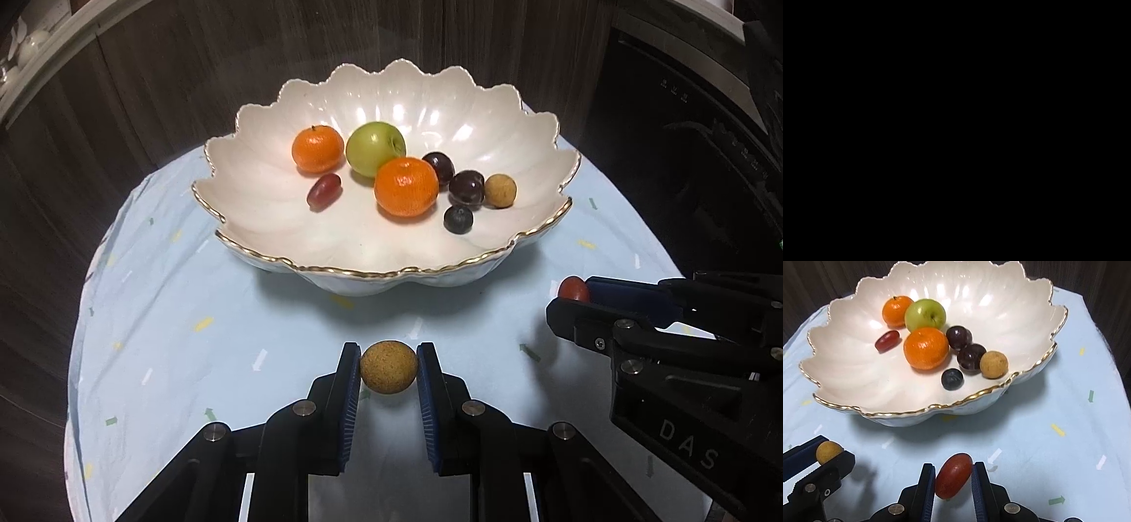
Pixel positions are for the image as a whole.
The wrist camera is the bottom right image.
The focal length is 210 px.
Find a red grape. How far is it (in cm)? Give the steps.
Position in the image: (953, 475)
Opposite edges: (940, 468), (965, 483)
Size in pixels = √((965 − 940)² + (483 − 468)²) = 29 px
Actual size ≈ 1.7 cm
Depth = focal length × actual size / size in pixels = 210 × 1.7 / 29 = 12.3 cm
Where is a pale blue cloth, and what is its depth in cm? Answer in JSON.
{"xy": [1069, 439], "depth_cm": 16.5}
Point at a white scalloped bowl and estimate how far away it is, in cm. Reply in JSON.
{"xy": [841, 381], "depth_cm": 20.2}
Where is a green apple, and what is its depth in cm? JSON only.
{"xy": [925, 314], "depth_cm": 21.3}
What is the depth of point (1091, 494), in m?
0.136
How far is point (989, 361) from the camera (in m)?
0.182
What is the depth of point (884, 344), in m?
0.238
